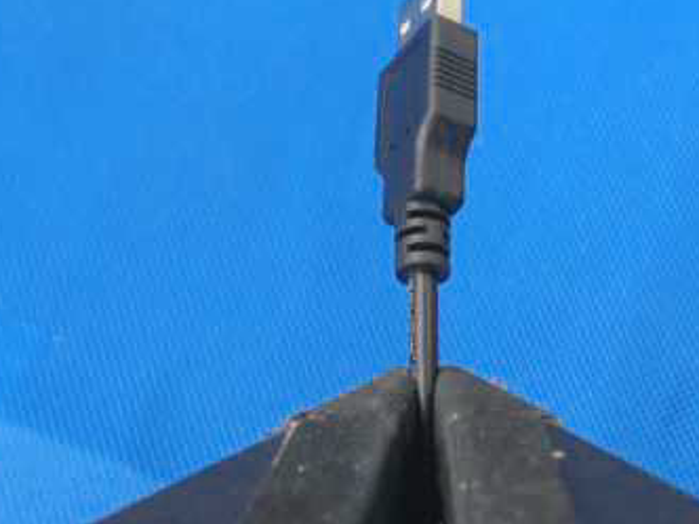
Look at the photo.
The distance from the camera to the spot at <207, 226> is 259 mm.
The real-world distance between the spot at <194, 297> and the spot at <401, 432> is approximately 124 mm.
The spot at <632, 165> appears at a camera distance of 270 mm.
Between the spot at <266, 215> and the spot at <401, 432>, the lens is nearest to the spot at <401, 432>.
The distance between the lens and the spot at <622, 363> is 250 mm.
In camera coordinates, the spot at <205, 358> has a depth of 246 mm.
